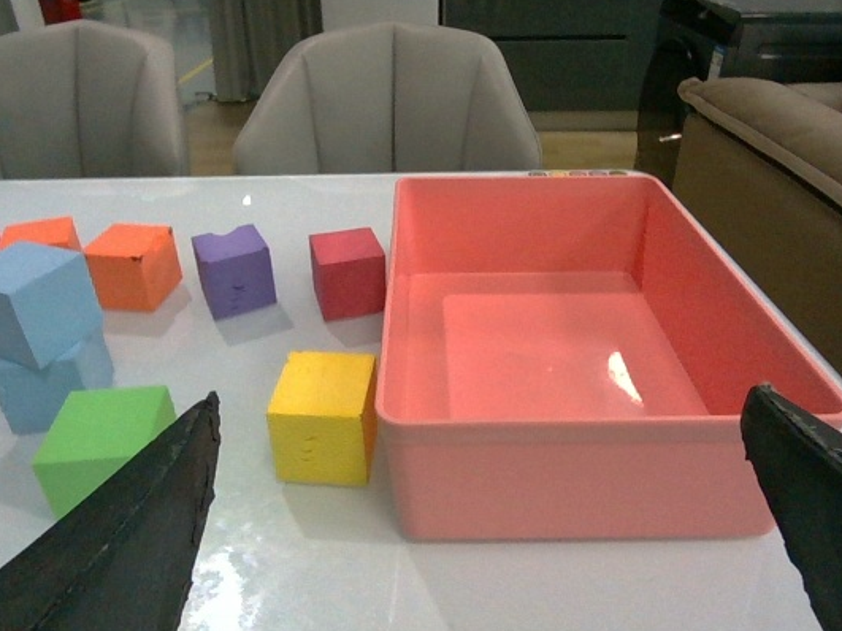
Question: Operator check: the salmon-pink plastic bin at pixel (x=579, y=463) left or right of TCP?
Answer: Easy: right.

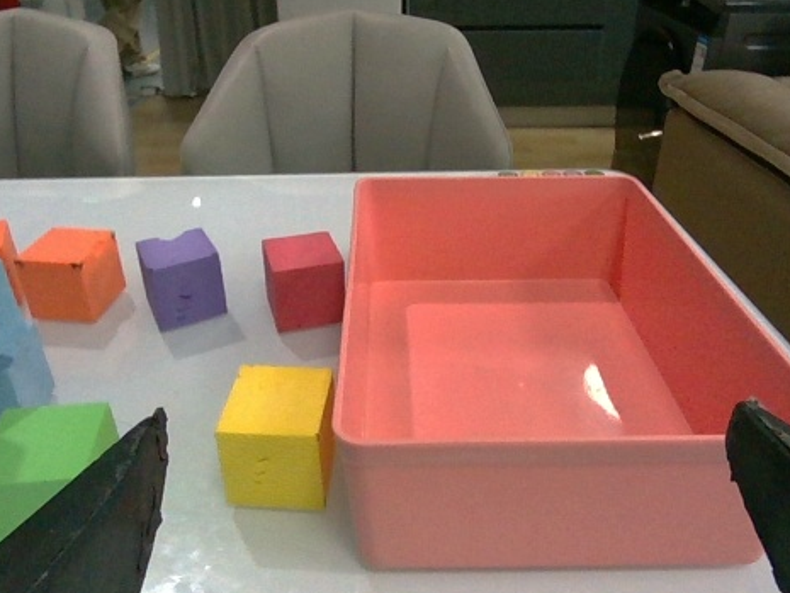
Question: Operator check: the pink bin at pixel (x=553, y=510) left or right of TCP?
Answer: Easy: right.

